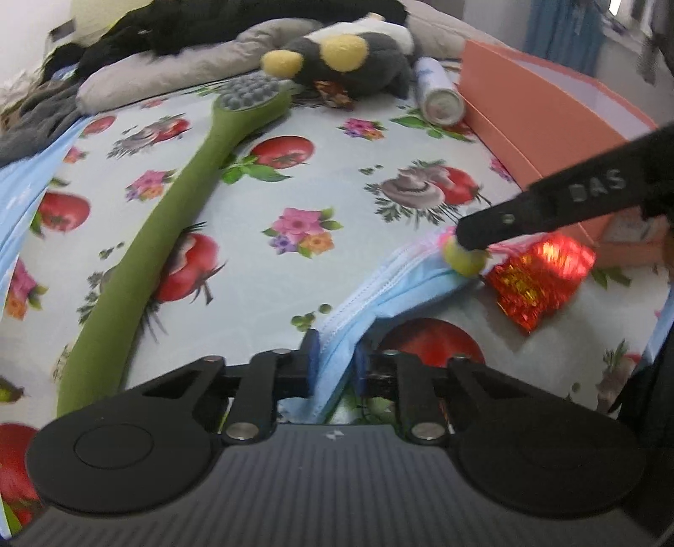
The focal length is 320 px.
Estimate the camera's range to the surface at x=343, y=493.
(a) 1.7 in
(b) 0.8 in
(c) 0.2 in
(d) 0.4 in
(a) 1.7 in
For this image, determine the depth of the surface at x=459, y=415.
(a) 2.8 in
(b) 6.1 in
(a) 2.8 in
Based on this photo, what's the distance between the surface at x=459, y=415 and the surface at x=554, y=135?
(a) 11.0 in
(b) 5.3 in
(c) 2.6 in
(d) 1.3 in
(a) 11.0 in
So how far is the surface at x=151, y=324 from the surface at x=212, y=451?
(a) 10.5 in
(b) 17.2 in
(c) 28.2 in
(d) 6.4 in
(d) 6.4 in
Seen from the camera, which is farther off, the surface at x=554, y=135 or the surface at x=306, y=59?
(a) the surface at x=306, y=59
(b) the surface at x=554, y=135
(a) the surface at x=306, y=59
